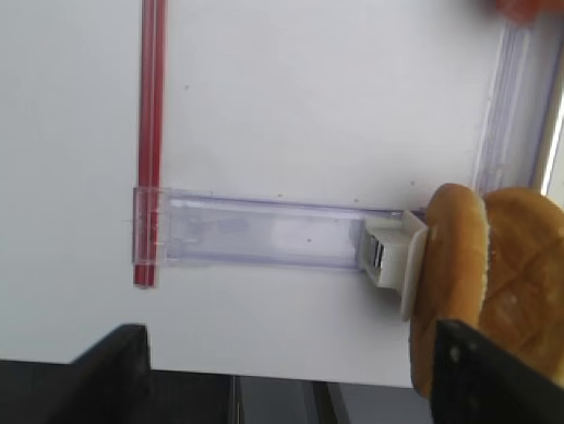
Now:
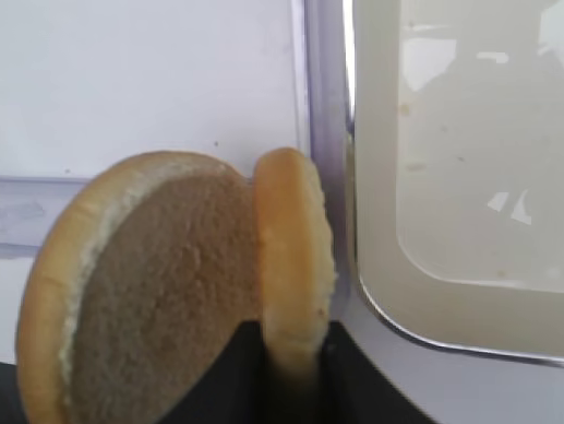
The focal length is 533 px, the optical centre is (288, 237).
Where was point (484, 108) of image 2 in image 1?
out of view
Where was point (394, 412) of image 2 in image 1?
on the gripper
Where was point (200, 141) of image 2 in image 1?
[402, 180]
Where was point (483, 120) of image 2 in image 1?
out of view
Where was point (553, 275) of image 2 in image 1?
out of view
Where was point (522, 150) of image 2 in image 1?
out of view
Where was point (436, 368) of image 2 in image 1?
hidden
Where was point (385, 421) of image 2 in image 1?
on the gripper
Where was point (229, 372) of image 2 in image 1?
on the gripper
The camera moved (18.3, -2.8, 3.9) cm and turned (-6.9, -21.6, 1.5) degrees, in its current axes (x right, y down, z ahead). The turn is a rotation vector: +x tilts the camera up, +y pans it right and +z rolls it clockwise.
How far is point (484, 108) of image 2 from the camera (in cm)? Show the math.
Same point in image 1: out of view, so can't triangulate
Depth by eye ≈ 15.3 cm
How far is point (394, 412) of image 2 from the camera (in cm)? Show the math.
Same point in image 1: it moves with the camera, so can't triangulate
Depth by eye ≈ 7.9 cm
